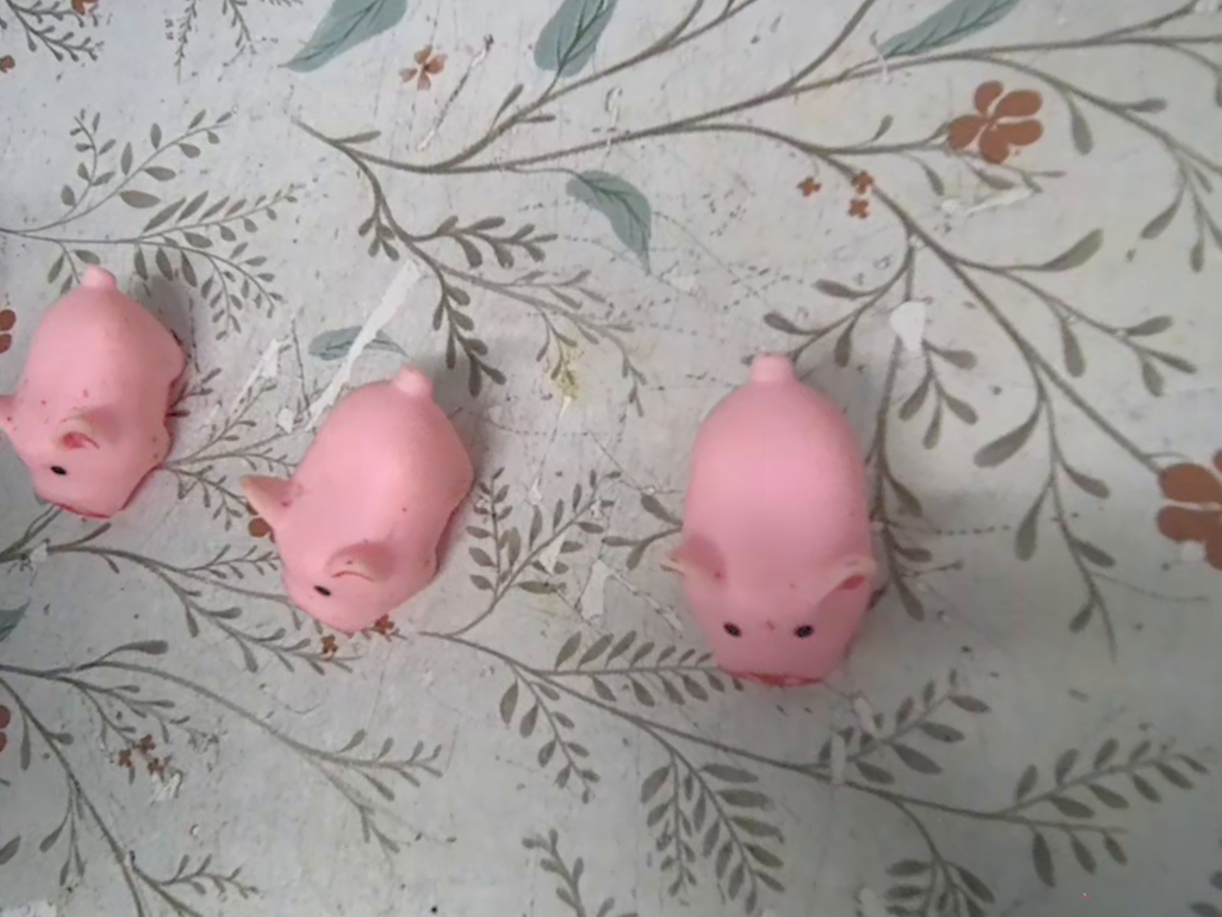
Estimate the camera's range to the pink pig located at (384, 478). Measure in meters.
About 0.173 meters.
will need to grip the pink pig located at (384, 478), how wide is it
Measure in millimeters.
Looks like 39 millimeters.
